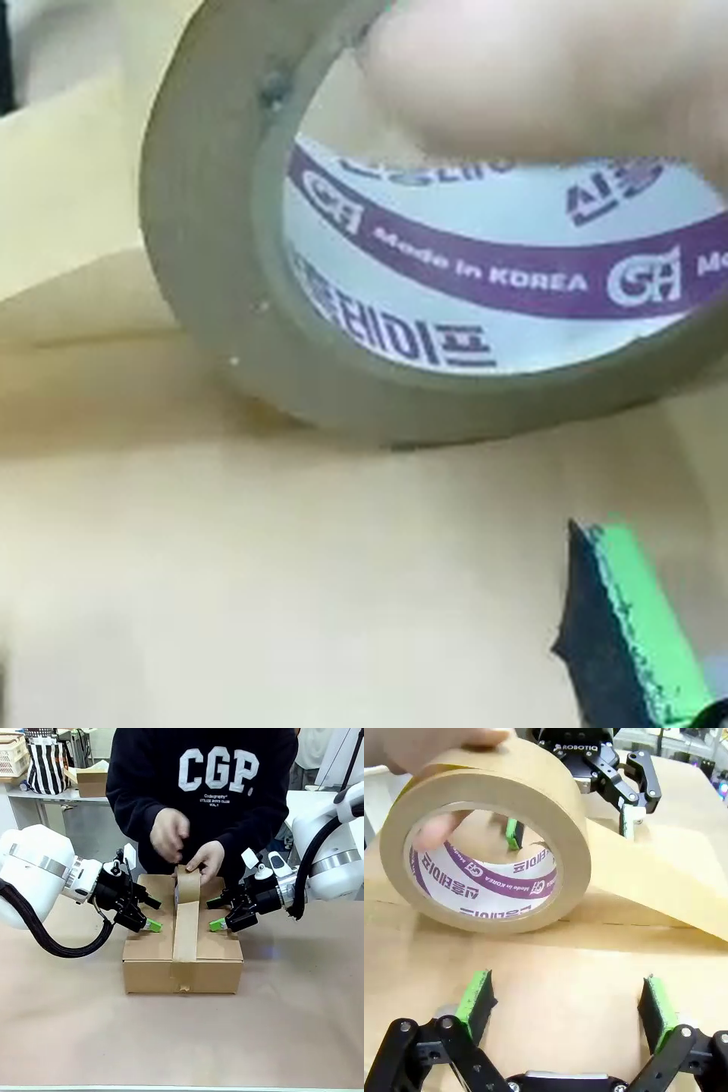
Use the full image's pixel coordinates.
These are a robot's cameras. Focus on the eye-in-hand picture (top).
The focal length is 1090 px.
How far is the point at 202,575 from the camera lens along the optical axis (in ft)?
0.511

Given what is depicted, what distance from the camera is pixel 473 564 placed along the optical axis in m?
0.153

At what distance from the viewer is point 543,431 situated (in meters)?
0.180

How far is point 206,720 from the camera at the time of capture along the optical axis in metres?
0.143

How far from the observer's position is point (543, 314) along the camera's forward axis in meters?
0.171

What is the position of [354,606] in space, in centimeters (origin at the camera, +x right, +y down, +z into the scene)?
(-0.1, 3.4, 15.2)

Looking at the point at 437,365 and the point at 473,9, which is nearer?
the point at 473,9

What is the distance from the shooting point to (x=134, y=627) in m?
0.151

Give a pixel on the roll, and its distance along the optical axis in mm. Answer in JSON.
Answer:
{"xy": [229, 121], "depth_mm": 120}

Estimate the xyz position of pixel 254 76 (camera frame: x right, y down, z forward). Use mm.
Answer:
(-12, -31, 116)

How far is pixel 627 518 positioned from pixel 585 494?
1.4cm

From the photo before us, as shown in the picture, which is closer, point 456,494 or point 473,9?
point 473,9

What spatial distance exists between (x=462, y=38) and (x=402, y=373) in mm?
68

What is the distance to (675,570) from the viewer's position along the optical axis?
0.149 metres

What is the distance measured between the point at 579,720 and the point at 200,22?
9.7cm

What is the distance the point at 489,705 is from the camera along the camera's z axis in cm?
13.9
